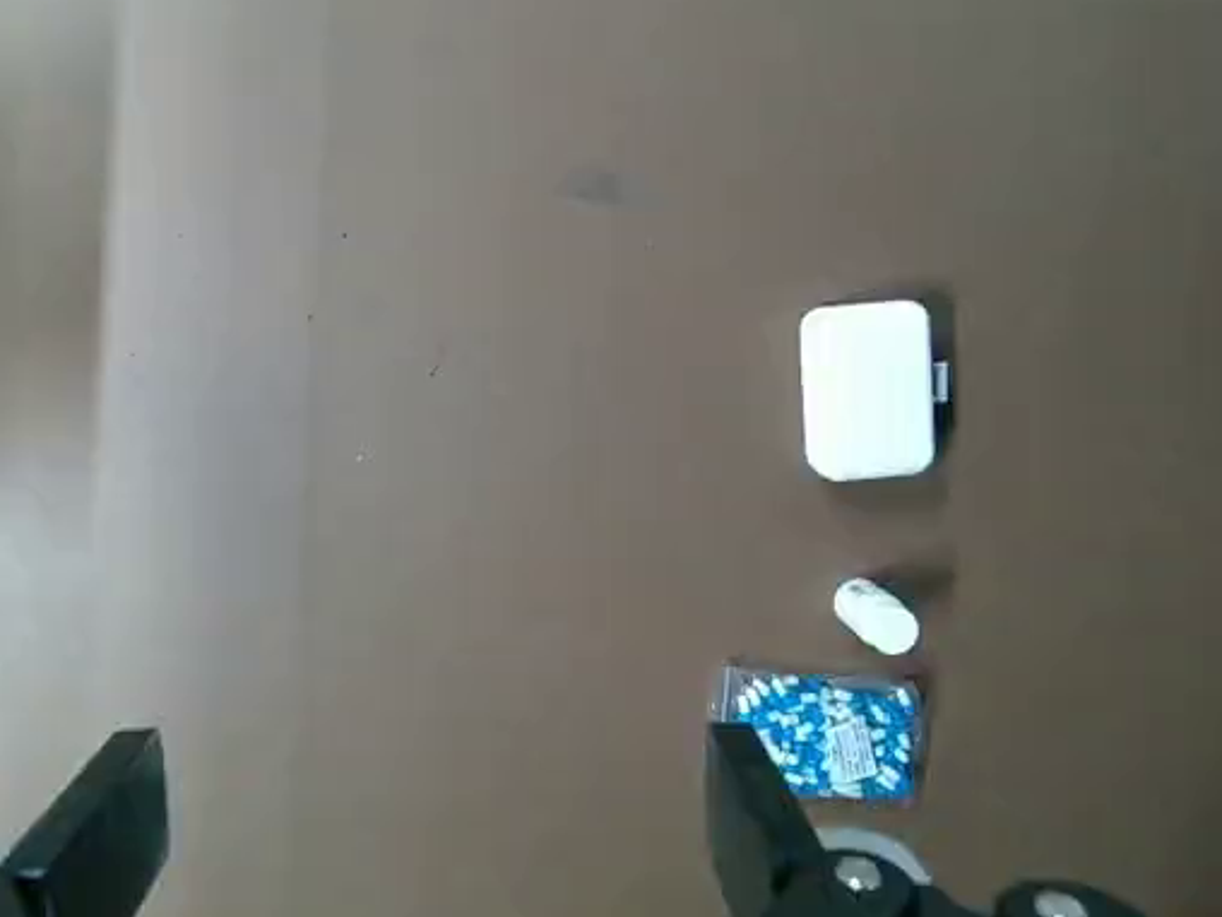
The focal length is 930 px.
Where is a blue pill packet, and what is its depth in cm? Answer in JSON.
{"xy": [840, 735], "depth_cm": 62.0}
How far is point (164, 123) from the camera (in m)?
0.575
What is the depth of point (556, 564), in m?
0.613
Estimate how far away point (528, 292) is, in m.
0.593
